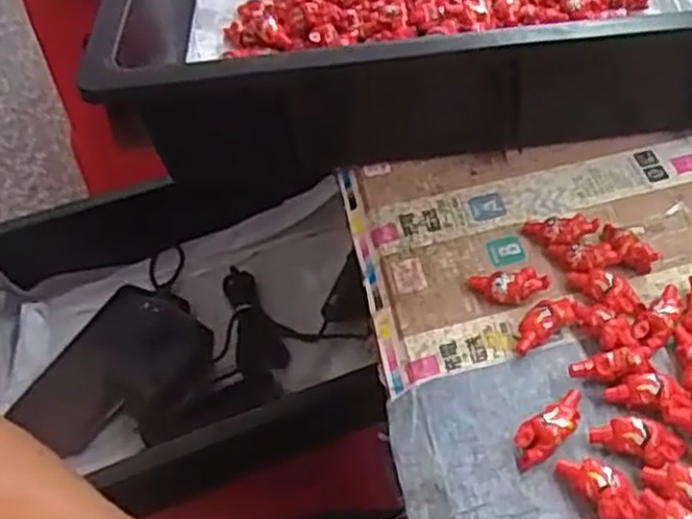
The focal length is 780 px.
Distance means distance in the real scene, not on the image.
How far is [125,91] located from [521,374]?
0.249m

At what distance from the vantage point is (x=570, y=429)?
33.9cm

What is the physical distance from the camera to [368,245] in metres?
0.459

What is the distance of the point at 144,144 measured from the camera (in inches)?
59.40

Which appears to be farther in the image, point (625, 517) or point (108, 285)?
point (108, 285)

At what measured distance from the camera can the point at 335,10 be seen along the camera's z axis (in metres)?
0.570

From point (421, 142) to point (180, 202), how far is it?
0.363 m

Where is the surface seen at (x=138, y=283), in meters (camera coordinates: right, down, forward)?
(-0.198, 0.023, 0.830)

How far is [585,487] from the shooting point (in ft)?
1.056

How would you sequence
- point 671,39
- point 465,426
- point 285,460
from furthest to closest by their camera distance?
point 285,460, point 671,39, point 465,426

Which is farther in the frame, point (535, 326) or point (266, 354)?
point (266, 354)

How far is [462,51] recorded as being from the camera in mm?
410

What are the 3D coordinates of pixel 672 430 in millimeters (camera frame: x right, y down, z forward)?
(146, 77, 332)

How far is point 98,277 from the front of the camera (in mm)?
831

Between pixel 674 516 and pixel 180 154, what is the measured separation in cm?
34.5

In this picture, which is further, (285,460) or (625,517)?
(285,460)

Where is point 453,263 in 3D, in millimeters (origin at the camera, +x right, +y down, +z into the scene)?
(60, 2, 429)

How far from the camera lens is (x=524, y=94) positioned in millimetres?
456

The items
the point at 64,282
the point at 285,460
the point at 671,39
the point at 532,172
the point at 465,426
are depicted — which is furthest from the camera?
the point at 64,282

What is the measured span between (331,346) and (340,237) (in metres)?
0.133

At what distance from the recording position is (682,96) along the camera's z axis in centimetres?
47.2

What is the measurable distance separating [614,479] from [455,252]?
0.159 m

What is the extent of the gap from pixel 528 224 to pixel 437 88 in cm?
9.4
